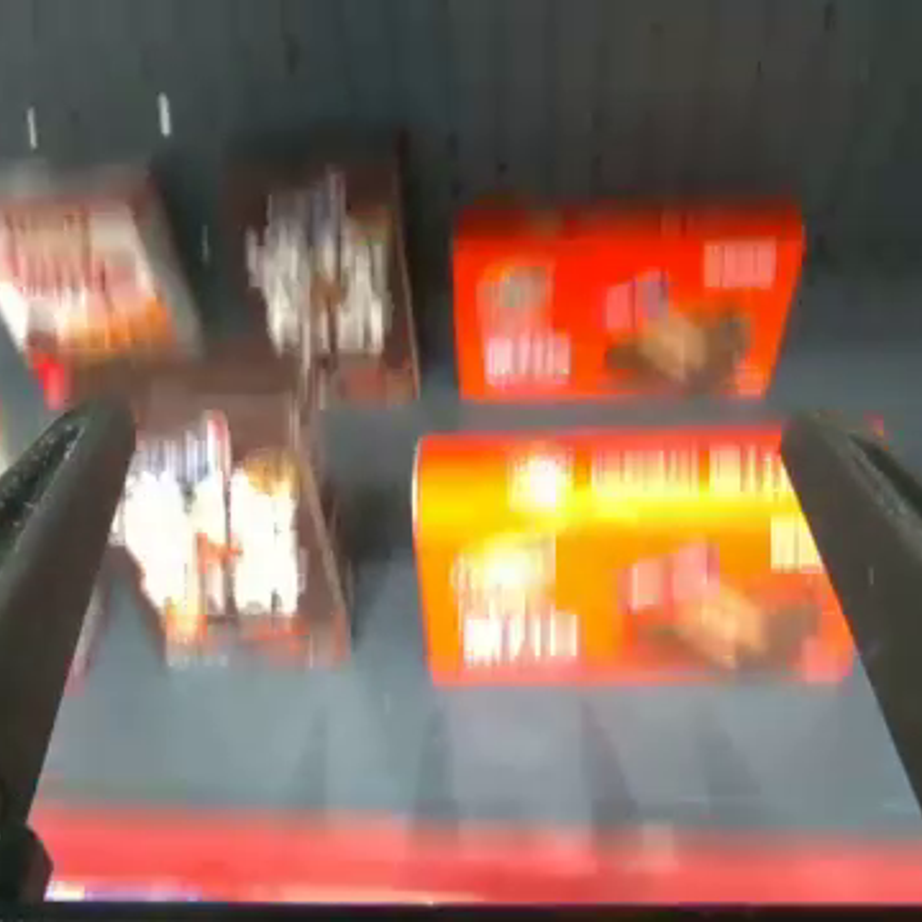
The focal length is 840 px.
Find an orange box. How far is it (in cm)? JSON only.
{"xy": [615, 303], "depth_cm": 43.9}
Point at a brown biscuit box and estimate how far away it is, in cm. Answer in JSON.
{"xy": [316, 208], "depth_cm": 43.0}
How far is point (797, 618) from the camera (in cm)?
32.2
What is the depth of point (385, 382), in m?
0.483
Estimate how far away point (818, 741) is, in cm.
33.0
